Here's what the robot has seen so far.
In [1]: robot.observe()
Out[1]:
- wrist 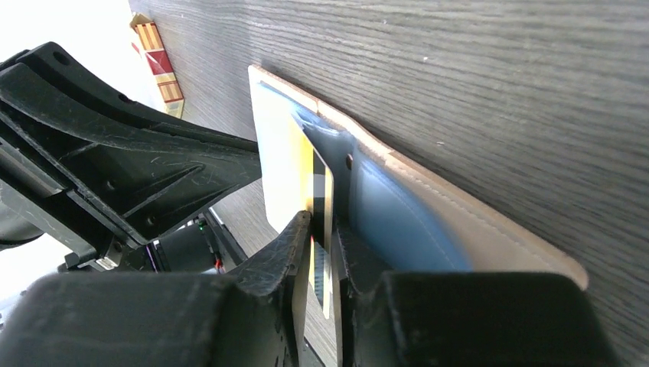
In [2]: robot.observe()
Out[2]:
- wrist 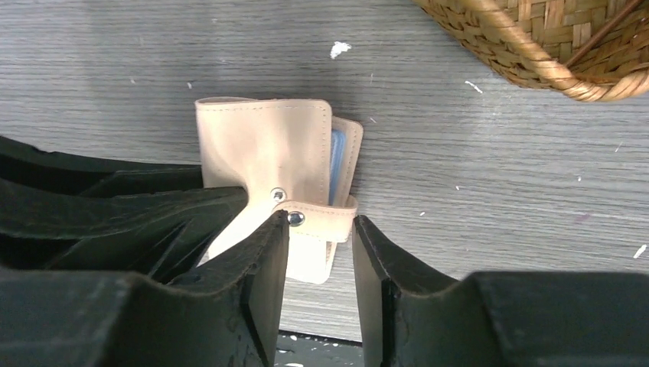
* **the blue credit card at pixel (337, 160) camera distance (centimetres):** 17
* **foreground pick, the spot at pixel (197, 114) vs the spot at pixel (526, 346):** spot at pixel (526, 346)
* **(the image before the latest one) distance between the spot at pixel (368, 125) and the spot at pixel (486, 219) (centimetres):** 5
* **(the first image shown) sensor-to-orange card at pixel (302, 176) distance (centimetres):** 15
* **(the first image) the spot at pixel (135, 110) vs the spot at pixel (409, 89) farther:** spot at pixel (135, 110)
